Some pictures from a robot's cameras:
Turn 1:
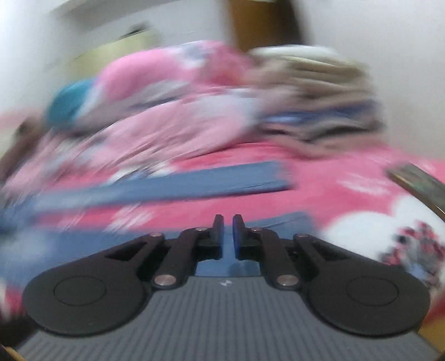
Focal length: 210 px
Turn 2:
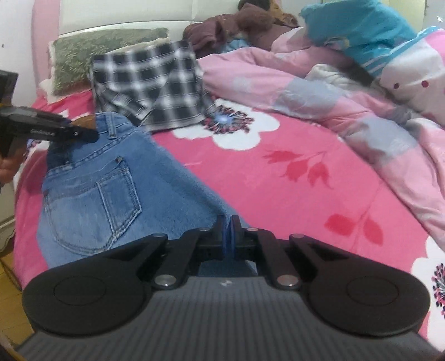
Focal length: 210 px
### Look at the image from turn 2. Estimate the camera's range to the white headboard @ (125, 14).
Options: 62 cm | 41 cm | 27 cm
62 cm

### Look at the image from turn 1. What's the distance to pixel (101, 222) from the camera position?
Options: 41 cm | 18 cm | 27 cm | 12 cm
27 cm

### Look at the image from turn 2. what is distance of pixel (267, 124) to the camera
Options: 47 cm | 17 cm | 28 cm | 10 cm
47 cm

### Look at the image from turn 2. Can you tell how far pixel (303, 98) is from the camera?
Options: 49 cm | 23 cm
49 cm

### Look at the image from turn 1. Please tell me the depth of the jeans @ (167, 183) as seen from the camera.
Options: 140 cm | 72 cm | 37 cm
37 cm

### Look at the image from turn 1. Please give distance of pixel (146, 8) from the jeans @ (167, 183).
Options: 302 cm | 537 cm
302 cm

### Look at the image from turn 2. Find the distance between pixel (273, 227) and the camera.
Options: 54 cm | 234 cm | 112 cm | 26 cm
26 cm

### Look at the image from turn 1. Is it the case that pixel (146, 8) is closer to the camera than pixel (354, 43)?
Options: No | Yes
No

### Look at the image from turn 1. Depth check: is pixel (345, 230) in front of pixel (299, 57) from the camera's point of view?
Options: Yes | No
Yes

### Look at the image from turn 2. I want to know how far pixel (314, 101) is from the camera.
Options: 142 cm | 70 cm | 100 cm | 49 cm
49 cm

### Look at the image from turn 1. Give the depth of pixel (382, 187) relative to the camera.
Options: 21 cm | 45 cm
21 cm

